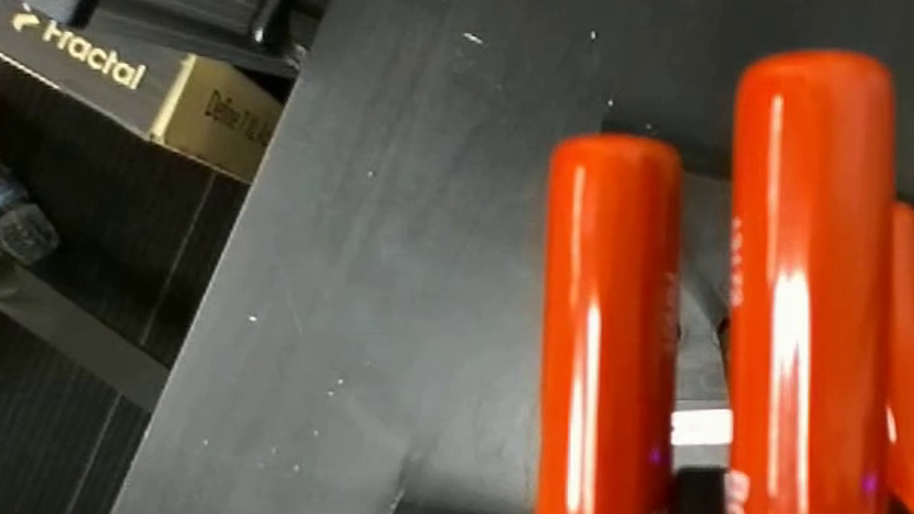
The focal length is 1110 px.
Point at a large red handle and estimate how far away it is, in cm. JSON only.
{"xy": [612, 172], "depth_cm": 16.2}
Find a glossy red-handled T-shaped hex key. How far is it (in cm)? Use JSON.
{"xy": [808, 498], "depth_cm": 13.5}
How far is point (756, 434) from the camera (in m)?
0.138
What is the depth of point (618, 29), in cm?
44.4
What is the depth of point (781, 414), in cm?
13.7
